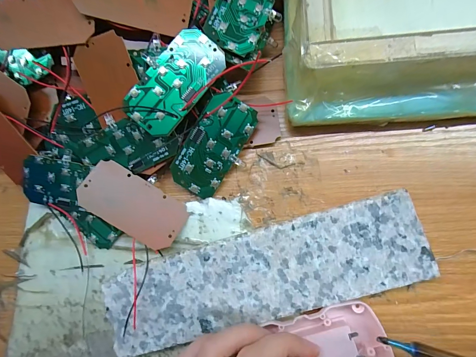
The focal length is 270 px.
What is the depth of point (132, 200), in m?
0.189
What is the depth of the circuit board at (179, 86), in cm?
18.0
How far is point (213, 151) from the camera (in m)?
0.191
